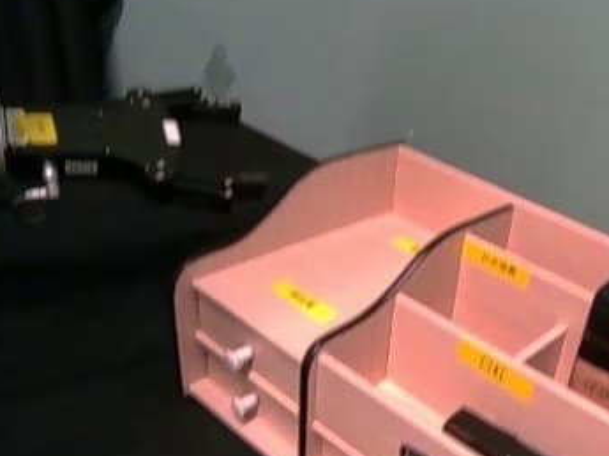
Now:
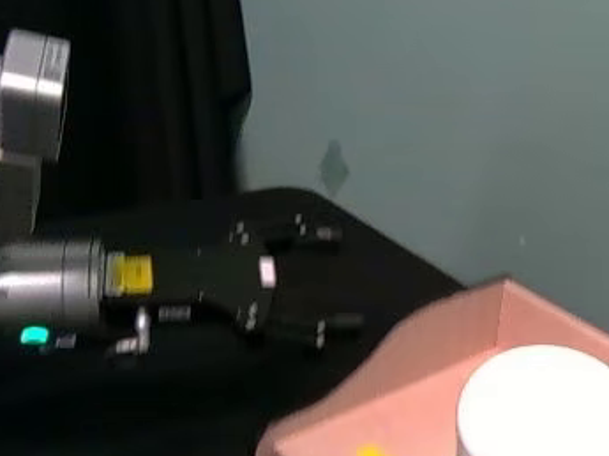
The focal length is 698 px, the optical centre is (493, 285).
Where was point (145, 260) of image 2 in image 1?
[46, 117]
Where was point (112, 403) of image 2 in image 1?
[11, 279]
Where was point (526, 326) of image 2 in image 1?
[419, 186]
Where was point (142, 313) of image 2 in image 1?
[48, 165]
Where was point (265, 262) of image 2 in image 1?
[169, 124]
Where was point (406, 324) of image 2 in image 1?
[311, 176]
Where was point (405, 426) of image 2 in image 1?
[313, 267]
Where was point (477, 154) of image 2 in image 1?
[365, 50]
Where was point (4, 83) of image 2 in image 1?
out of view
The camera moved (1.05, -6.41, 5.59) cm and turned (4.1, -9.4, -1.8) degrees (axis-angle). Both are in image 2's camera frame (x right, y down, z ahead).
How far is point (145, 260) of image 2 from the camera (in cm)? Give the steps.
Same point in image 1: (46, 117)
Lens distortion: too large to triangulate
Depth by eye ~ 41.9 cm
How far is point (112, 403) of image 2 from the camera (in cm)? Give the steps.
Same point in image 1: (11, 279)
Lens distortion: too large to triangulate
Depth by eye ~ 51.7 cm
